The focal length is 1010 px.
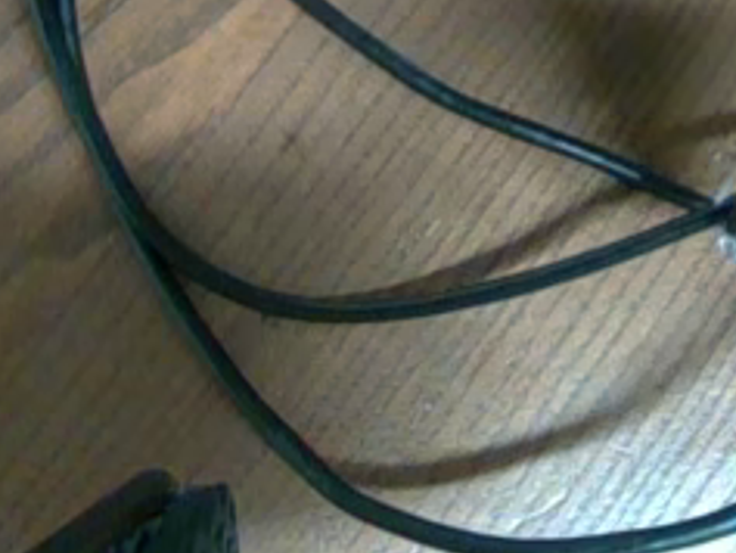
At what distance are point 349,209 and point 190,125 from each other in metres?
0.039

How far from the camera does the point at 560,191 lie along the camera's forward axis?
216 mm

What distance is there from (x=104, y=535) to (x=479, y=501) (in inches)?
5.21

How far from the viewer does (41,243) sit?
0.221 meters

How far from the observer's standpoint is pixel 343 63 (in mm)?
223

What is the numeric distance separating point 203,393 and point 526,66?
0.320 ft

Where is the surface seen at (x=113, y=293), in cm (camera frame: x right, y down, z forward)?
(-5.1, 0.3, 21.9)

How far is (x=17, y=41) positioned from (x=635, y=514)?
16.6 cm

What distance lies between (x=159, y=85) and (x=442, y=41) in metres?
0.062

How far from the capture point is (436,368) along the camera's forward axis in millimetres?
213

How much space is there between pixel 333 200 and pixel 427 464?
0.058m

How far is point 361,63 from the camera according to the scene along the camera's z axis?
0.732 feet

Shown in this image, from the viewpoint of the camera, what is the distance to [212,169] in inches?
8.72

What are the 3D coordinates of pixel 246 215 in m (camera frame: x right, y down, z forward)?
(-0.025, -0.013, 0.220)

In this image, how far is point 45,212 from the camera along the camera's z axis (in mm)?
222

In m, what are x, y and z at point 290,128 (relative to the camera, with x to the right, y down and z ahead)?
(-0.016, -0.032, 0.222)

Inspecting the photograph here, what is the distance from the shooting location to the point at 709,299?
0.211m

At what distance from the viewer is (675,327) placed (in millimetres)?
211
